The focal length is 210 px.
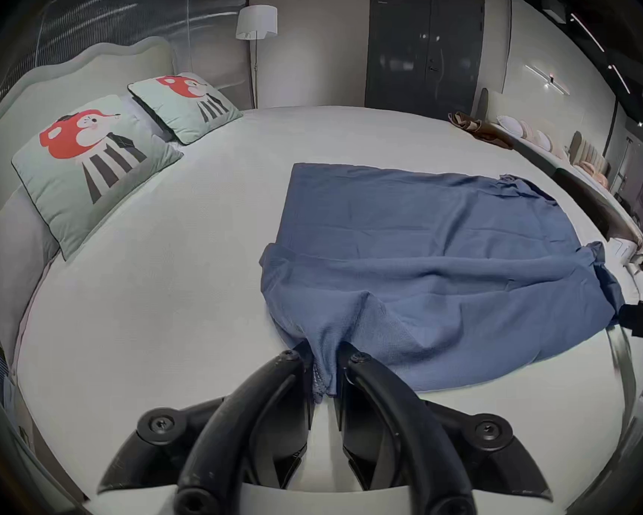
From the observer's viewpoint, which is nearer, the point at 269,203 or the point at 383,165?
the point at 269,203

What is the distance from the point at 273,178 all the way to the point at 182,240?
18.1 centimetres

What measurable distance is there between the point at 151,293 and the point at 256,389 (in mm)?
208

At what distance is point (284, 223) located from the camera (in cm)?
25.6

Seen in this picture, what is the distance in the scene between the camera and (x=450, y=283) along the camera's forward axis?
0.18 metres

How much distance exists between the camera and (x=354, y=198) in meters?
0.29

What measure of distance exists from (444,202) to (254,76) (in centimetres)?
276.4

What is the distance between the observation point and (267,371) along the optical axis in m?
0.08

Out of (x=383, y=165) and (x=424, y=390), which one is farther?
(x=383, y=165)

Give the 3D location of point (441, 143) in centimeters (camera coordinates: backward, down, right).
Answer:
(-53.2, -35.6, 37.3)

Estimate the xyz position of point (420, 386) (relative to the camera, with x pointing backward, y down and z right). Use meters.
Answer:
(-0.129, 0.097, 0.073)

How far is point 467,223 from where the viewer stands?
0.25 metres

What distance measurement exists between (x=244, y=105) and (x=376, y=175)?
7.713ft

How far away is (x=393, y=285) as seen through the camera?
184 millimetres

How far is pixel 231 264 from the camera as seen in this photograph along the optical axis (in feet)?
0.71

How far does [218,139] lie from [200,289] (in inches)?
23.40

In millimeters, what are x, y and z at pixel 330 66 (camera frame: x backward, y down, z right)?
(-1789, -2191, 80)

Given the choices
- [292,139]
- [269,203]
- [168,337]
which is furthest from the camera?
[292,139]

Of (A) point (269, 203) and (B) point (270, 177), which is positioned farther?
(B) point (270, 177)

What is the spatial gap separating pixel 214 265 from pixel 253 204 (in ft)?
0.37

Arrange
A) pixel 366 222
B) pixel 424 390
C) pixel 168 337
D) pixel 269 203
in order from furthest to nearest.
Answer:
pixel 269 203, pixel 366 222, pixel 168 337, pixel 424 390

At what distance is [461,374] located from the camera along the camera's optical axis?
0.13 m

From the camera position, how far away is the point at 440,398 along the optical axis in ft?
0.40
